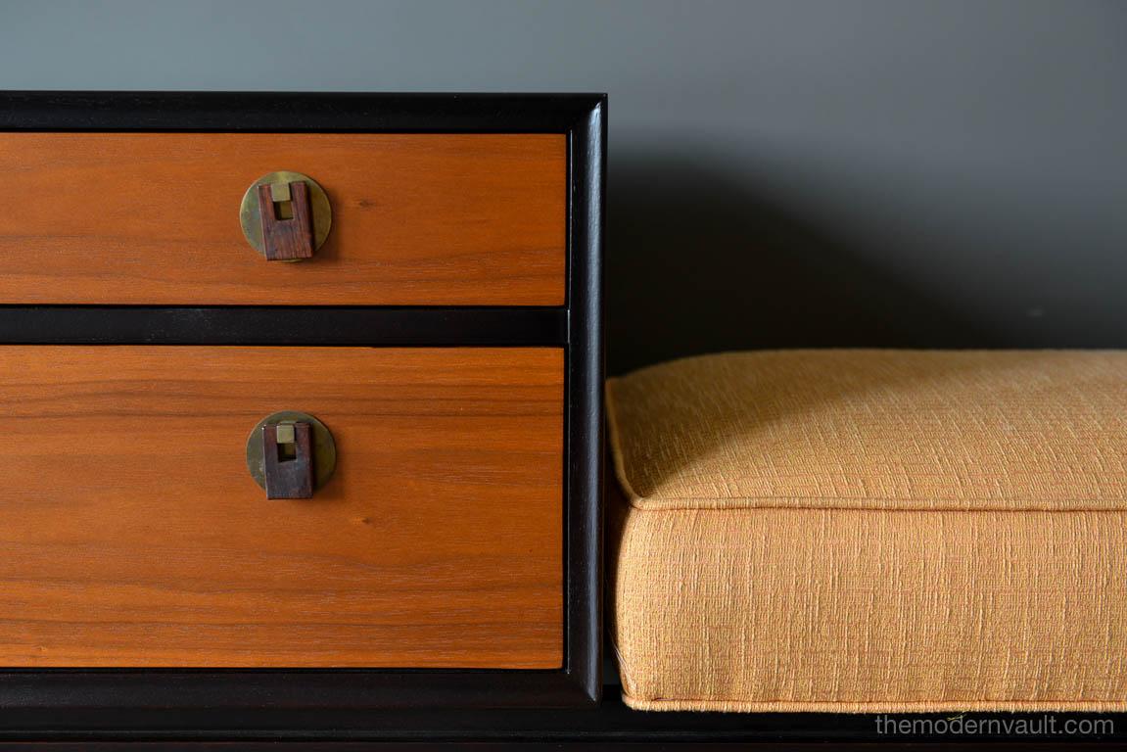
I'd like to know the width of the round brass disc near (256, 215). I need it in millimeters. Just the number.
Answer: 51
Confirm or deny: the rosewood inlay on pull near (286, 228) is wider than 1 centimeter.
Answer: yes
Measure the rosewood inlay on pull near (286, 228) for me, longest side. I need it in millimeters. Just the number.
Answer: 43
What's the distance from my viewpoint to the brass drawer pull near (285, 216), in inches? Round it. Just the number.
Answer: 29
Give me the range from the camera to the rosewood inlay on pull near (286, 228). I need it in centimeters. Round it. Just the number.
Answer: 72
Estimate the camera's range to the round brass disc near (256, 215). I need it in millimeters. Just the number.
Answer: 724
